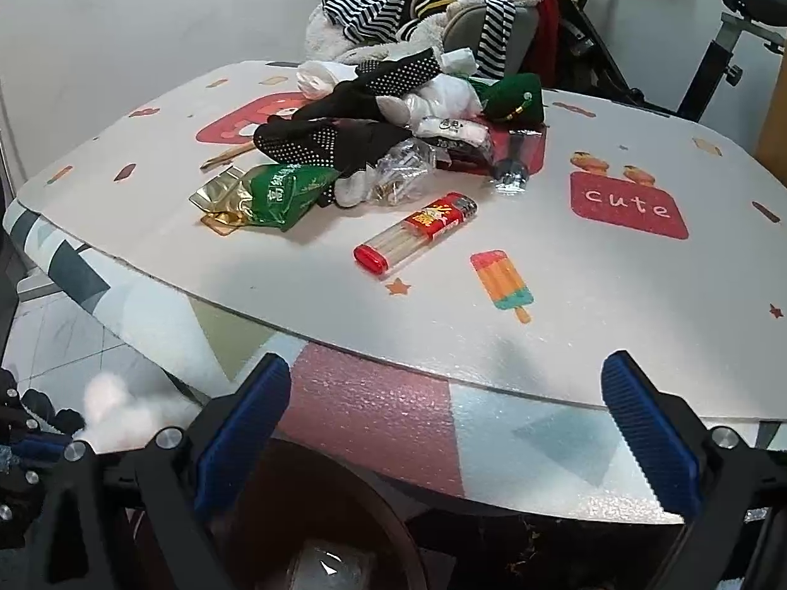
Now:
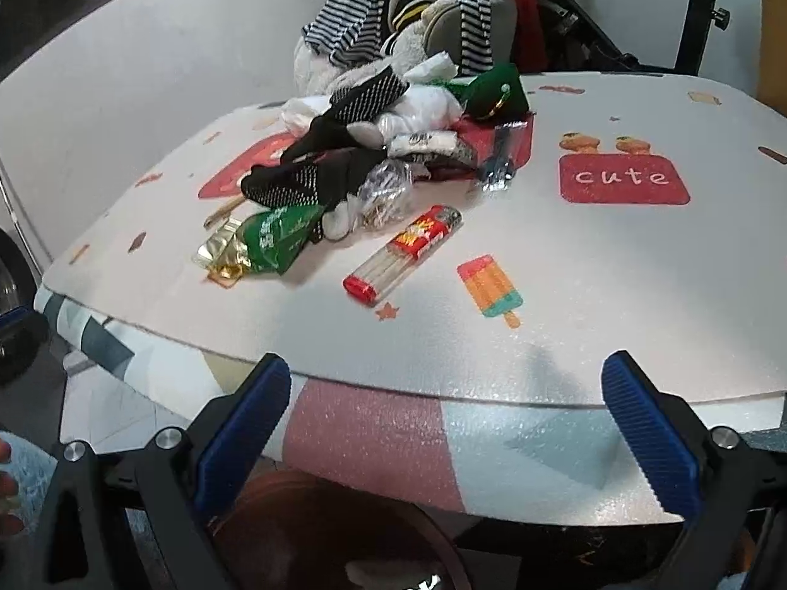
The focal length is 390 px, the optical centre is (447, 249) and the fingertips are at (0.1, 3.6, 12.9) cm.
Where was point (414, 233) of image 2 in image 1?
[431, 215]
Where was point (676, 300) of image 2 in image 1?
[671, 322]
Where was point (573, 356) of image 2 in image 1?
[578, 357]
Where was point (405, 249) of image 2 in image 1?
[421, 229]
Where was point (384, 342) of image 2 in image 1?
[394, 317]
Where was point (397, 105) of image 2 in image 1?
[424, 88]
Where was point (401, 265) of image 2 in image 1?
[415, 244]
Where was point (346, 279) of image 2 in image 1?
[357, 248]
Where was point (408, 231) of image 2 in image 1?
[424, 212]
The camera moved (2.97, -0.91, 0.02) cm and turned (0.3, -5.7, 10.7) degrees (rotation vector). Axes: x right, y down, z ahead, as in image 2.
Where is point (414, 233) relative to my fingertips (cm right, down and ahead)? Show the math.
Same point in image 1: (431, 215)
Lens distortion: small
Corrected for the turn = (431, 215) rotated by (-0.3, 5.7, -10.7) degrees = (464, 217)
Parallax in x = 464 − 414 = 50 px
Pixels from centre = 464 − 447 = 17 px
Depth = (focal length × move right − pixels from centre × move ahead) / parallax = (390 × 2.97 − 17 × 0.02) / 50 = (1158.3 − 0.34) / 50 = 1157.96 / 50 = 23.2 cm
Right of the camera = (x − centre x) × depth / focal length = (414 − 447) × 23.2 / 390 = -2.0 cm
Down from the camera = (y − centre y) × depth / focal length = (233 − 249) × 23.2 / 390 = -1.0 cm
From the fingertips = (right, down, depth) − fingertips = (-2.0, -1.0, 23.2) − (0.1, 3.6, 12.9) = (-2.1, -4.6, 10.3) cm
Would the fingertips close on that exact spot? no
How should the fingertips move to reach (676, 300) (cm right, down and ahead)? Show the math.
Same point in image 1: (671, 322)
Lens distortion: too large to triangulate
Estimated depth ≈ 16.7 cm
Right of the camera ≈ 11.3 cm
Down from the camera ≈ 2.5 cm
From the fingertips = (right, down, depth) − fingertips = (11.3, 2.5, 16.7) − (0.1, 3.6, 12.9) = (11.2, -1.1, 3.8) cm
Would the fingertips close on that exact spot? no
